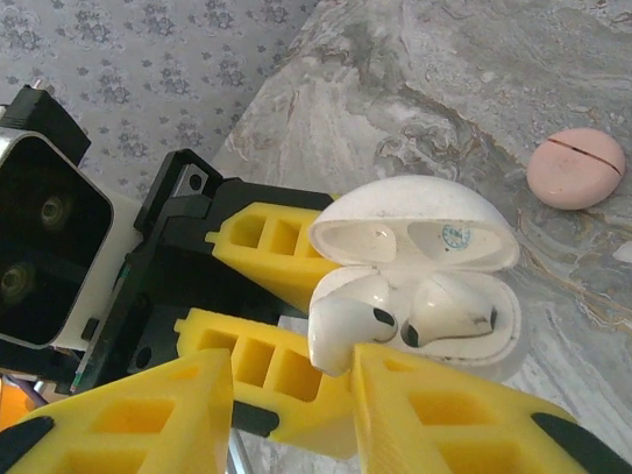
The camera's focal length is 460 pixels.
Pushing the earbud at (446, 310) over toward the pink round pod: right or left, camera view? right
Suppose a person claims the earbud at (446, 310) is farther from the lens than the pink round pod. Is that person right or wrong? wrong
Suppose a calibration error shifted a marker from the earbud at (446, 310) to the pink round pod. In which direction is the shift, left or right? right
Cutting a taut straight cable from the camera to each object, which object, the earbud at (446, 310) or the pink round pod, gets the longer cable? the pink round pod
